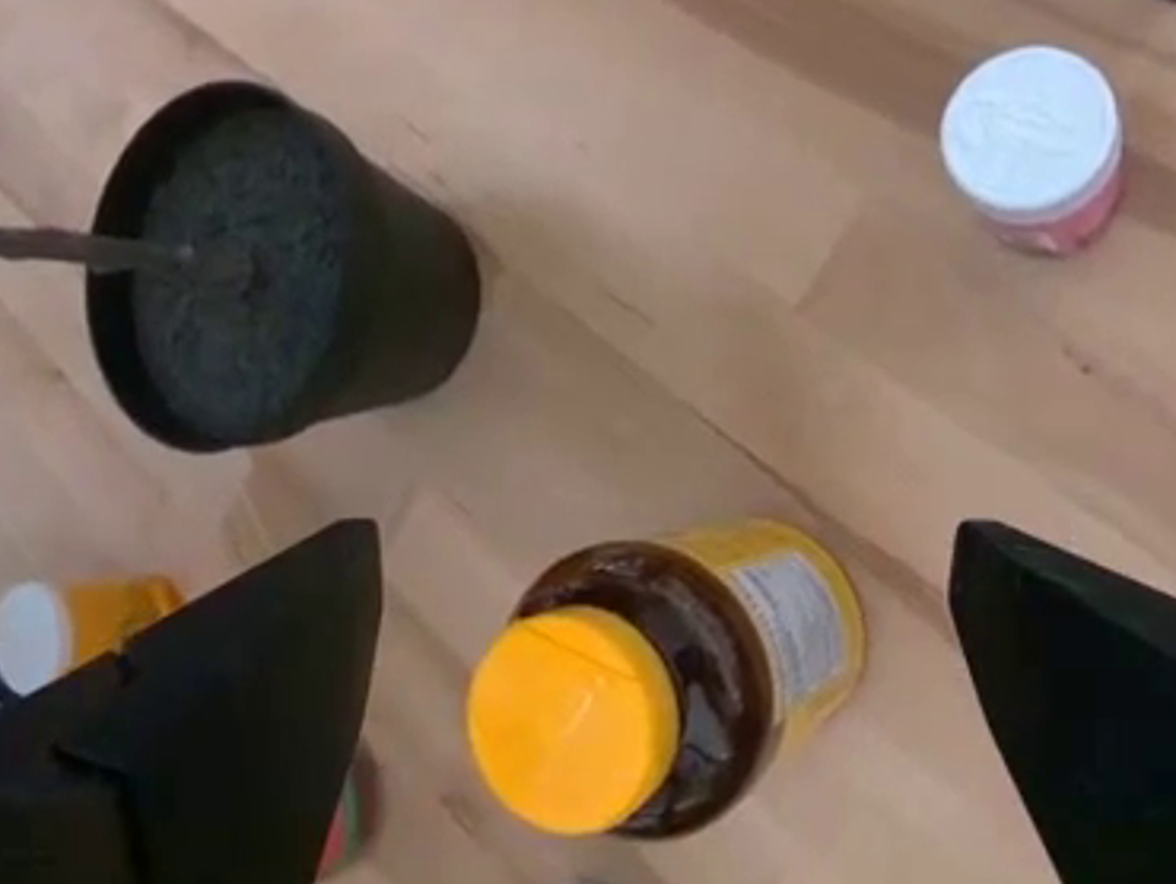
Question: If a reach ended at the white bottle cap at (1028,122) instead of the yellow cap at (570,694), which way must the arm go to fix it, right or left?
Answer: Left.

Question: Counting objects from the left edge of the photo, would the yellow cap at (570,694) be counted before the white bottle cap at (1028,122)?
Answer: Yes.

